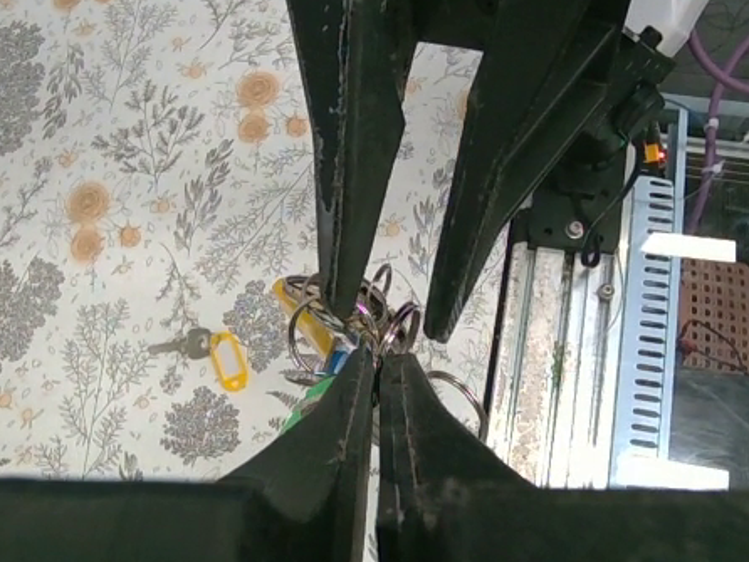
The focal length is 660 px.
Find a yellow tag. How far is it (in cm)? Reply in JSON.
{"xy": [230, 369], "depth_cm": 51.2}
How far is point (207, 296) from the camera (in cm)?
53.4
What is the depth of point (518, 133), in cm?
12.2
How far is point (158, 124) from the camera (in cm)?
59.2
